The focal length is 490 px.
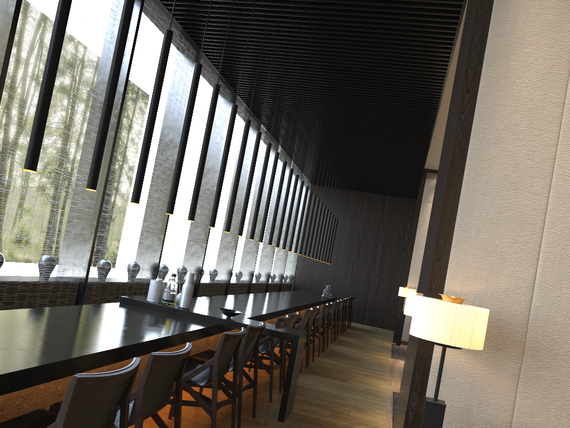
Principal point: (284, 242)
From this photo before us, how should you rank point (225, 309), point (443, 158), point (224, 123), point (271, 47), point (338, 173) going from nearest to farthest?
point (443, 158)
point (225, 309)
point (271, 47)
point (224, 123)
point (338, 173)

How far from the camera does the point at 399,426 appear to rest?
320cm

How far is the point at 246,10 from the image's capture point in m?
5.29

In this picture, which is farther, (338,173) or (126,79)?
(338,173)

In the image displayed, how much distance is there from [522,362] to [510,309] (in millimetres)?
304

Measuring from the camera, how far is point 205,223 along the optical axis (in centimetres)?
796

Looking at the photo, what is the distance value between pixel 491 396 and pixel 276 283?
34.9 ft

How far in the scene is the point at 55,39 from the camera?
8.14 ft

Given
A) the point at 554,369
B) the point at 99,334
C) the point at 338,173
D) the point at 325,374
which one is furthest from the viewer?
the point at 338,173

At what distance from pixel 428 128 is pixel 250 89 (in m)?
2.94

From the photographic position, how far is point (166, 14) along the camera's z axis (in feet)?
18.7

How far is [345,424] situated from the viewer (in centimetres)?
454

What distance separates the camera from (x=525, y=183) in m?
2.86

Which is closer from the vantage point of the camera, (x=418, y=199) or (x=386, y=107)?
(x=386, y=107)

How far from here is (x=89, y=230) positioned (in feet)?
16.5

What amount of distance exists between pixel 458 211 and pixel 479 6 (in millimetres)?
1247

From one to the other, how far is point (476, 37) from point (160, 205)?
15.0 ft

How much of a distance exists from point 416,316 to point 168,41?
8.34ft

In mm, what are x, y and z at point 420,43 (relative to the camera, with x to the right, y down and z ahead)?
(1449, -2136, 5269)

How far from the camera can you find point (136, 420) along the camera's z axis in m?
2.32

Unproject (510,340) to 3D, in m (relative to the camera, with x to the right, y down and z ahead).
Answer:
(1.28, 0.55, 2.81)

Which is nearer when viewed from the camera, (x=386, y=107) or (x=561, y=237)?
(x=561, y=237)

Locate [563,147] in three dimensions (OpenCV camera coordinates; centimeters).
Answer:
(160, -55, 283)
